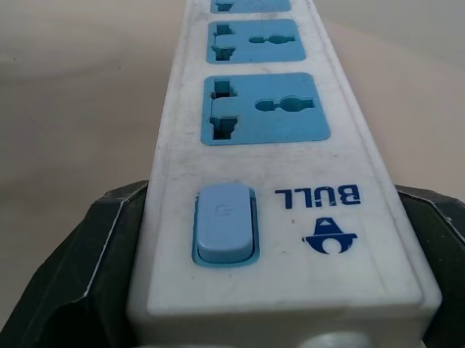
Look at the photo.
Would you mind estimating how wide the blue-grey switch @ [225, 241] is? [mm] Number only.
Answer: 10
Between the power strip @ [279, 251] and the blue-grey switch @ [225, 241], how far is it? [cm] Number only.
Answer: 1.0
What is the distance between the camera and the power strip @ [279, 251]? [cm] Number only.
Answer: 7.1
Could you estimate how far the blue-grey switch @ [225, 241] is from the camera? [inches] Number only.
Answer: 2.7
